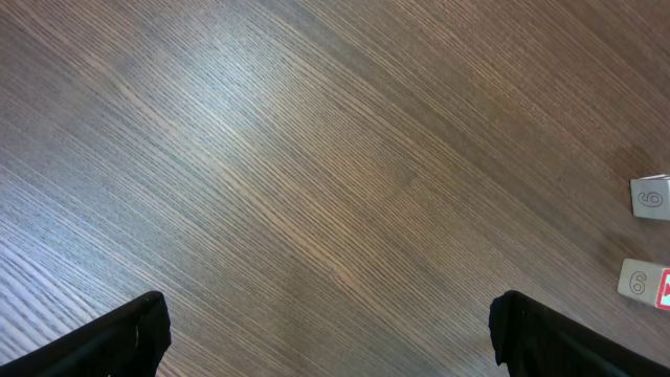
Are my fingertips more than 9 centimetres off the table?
yes

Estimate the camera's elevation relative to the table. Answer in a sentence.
The camera is at 24.7 centimetres.

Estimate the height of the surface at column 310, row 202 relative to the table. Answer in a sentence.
Its height is 0.0 centimetres.

